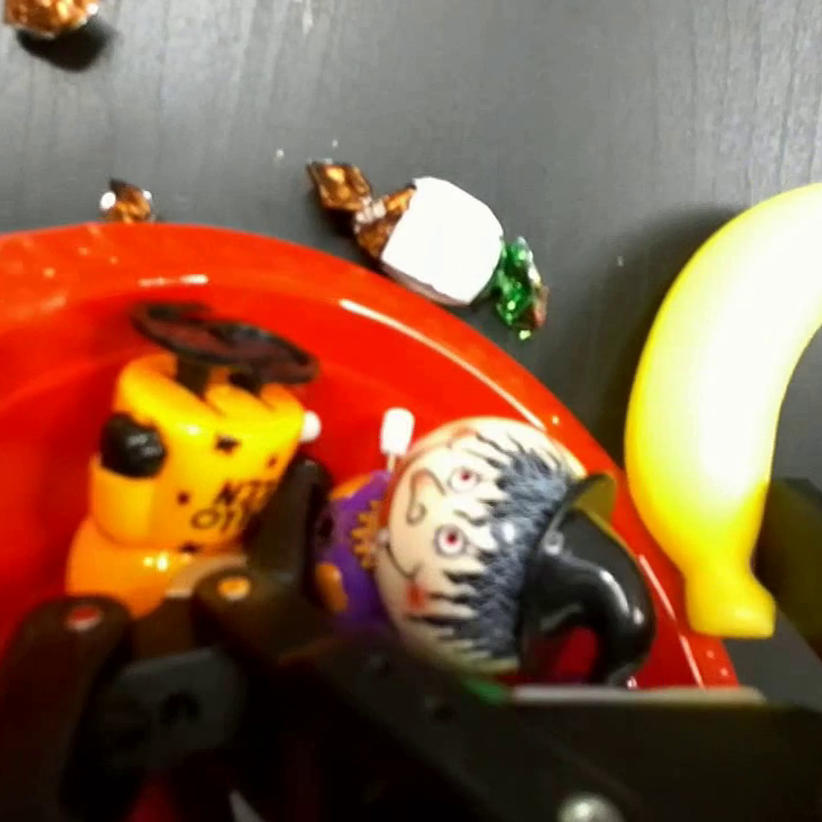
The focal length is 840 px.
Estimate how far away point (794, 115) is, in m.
0.186
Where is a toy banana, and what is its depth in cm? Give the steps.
Pixel: (719, 388)
Edges: (678, 569), (821, 182)
Span in the image = sqrt((821 - 678)**2 + (569 - 182)**2) = 413 px
Physical span ~ 8.5 cm
Distance from the camera = focal length * physical span / span in the image = 840 * 8.5 / 413 = 17.3 cm
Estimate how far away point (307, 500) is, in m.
0.143
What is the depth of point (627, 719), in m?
0.092
